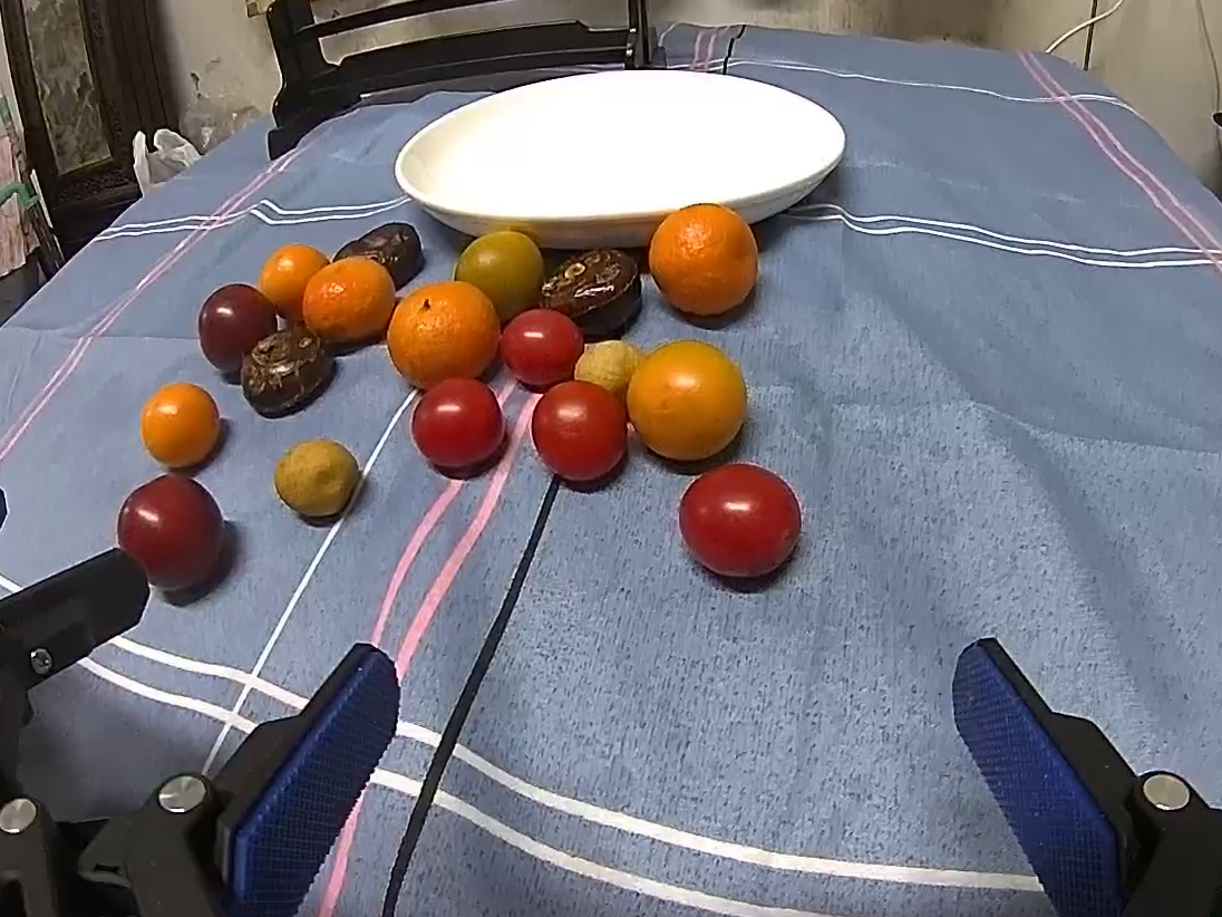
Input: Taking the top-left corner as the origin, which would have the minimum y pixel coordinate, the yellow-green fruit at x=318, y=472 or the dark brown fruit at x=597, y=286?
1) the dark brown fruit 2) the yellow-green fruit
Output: 1
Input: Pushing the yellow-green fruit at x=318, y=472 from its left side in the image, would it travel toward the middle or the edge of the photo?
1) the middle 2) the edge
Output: 1
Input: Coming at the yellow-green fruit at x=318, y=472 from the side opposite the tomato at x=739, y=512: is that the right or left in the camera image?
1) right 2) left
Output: 2
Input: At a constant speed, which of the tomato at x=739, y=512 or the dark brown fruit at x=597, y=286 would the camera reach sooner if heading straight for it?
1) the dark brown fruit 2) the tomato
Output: 2
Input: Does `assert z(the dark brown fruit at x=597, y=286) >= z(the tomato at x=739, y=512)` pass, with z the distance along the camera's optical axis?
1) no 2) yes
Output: 2
